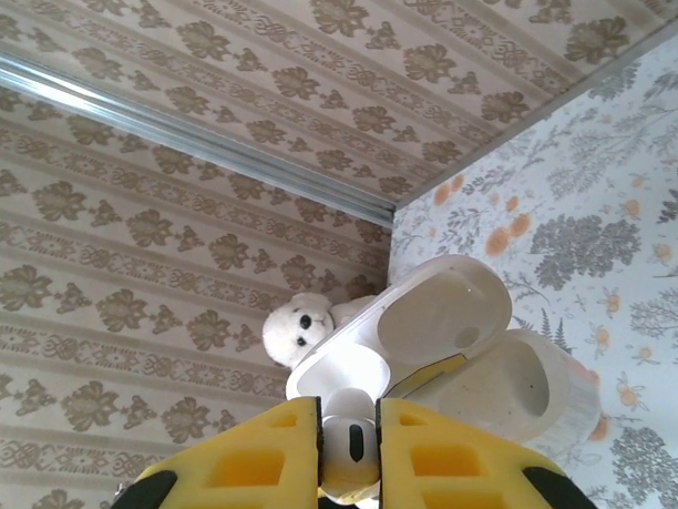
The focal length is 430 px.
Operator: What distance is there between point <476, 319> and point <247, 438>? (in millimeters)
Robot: 50
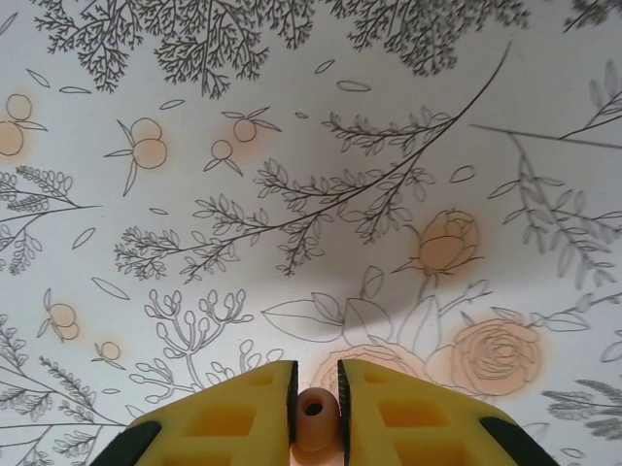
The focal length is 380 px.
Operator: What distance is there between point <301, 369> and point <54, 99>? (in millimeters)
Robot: 114
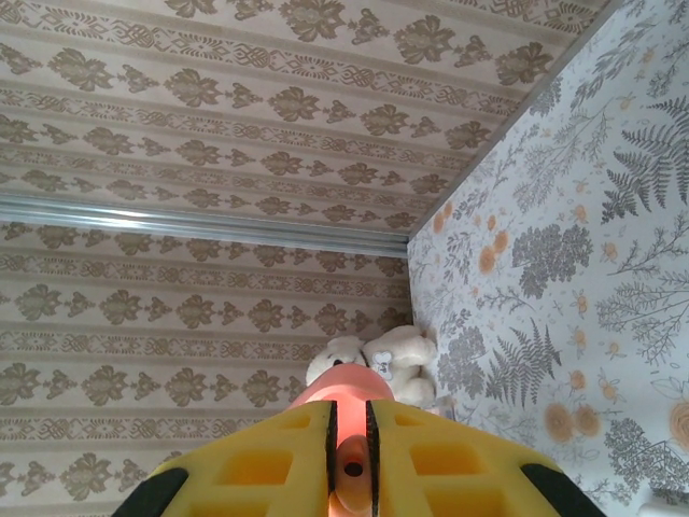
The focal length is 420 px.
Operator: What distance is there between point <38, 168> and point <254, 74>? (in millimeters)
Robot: 447
